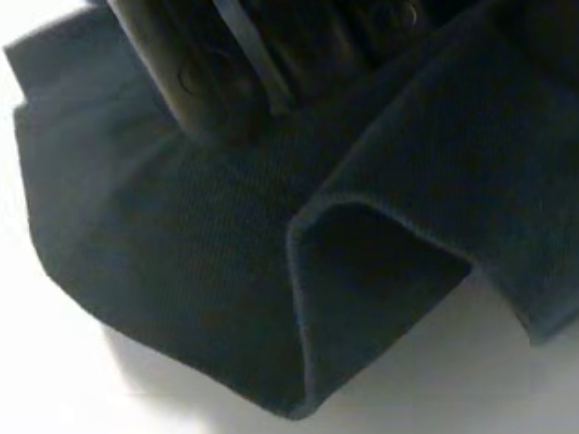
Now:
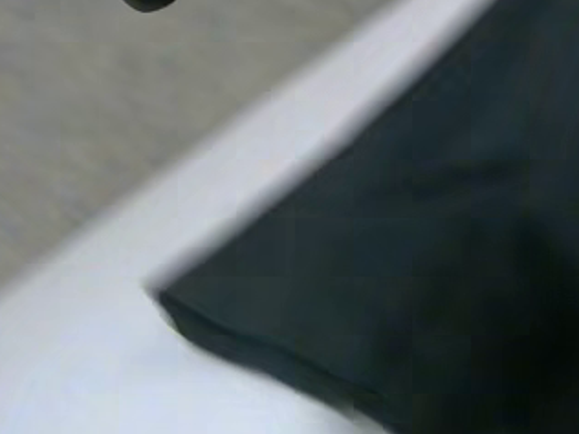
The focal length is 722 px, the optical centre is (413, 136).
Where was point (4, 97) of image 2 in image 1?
out of view
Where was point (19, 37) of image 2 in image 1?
out of view
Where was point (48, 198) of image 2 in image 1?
out of view
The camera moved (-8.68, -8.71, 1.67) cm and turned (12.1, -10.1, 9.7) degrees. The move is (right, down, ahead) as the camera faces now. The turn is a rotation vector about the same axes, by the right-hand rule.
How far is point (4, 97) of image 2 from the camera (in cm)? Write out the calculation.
In image 1: out of view, so can't triangulate
Depth by eye ≈ 59.2 cm
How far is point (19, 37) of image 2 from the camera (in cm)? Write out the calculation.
In image 1: out of view, so can't triangulate
Depth by eye ≈ 58.6 cm
